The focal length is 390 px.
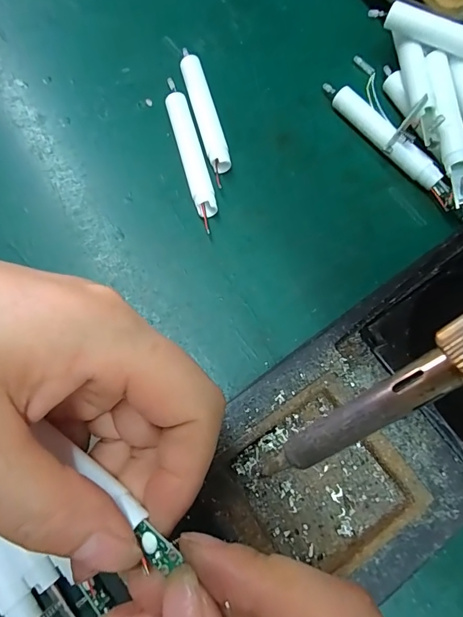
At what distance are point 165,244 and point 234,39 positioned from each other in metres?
0.16

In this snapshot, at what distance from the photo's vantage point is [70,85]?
249 mm

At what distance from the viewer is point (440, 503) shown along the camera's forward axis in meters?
0.17

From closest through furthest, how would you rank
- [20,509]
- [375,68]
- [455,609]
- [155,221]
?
[20,509] → [455,609] → [155,221] → [375,68]

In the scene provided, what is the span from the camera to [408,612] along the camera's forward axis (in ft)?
0.54

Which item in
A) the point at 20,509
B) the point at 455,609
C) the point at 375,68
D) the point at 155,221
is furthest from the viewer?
the point at 375,68

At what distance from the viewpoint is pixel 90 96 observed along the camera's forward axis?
246 millimetres

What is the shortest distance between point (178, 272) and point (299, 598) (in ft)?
0.52

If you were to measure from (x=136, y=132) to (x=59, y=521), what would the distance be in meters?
0.22

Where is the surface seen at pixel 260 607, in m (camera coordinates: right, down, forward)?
(0.007, 0.071, 0.090)

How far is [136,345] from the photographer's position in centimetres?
10.2

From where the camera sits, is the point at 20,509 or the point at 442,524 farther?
the point at 442,524

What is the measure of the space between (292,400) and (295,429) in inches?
0.62

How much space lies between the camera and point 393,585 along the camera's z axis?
158mm

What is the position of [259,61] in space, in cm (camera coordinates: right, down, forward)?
(1.8, -16.3, 26.2)

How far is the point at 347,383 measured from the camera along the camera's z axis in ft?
0.60

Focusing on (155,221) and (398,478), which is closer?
(398,478)

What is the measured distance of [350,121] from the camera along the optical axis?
0.800 ft

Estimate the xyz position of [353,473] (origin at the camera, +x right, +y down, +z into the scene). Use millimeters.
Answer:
(56, 76, 178)

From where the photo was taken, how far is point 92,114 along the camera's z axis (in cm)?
24.2

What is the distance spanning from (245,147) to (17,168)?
5.37 inches

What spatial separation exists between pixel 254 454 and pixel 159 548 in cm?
7.7

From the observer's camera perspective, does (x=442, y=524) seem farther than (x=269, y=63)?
No
